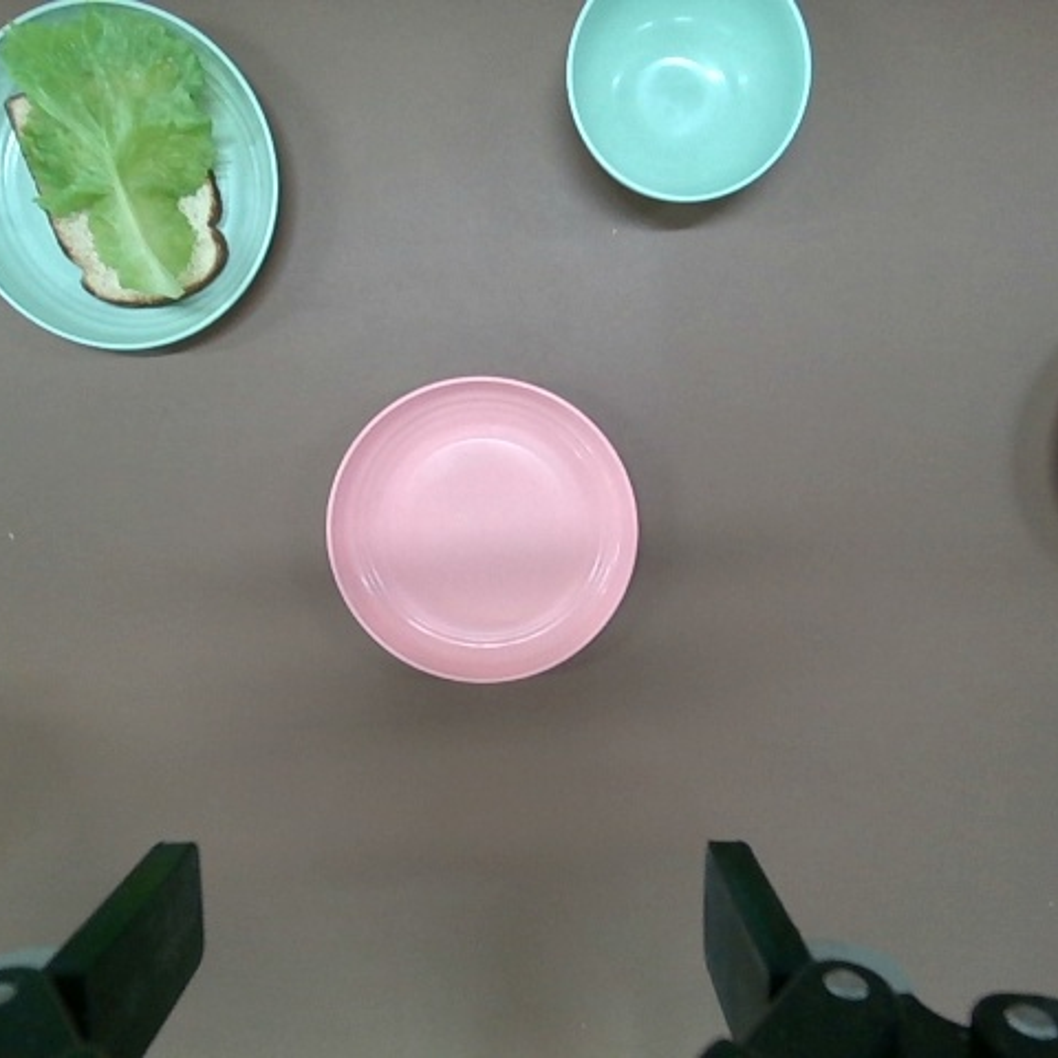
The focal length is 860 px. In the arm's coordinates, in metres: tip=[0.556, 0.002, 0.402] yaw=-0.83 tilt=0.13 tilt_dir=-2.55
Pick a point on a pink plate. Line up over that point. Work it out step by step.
Pink plate: at (481, 516)
Going straight down, the gripper lands at: (505, 502)
Gap right in the image ≈ -0.017 m
Gap up in the image ≈ -0.009 m
Image right, in the arm's axes = (cos(yaw), sin(yaw)) = (cos(-0.83), sin(-0.83)) = (0.675, -0.738)
Image up, in the arm's axes = (-sin(yaw), cos(yaw)) = (0.738, 0.675)
Move = gap right × image right + gap up × image up = -0.017 × (0.675, -0.738) + (-0.009) × (0.738, 0.675) = (-0.018, 0.006) m
Goal = tip + move = (0.556, 0.002) + (-0.018, 0.006) = (0.538, 0.008) m
Distance to move = √((-0.018)² + 0.006²) = 0.019 m
Lined up before the move (within 0.02 m)? 0.019 < 0.02, so yes
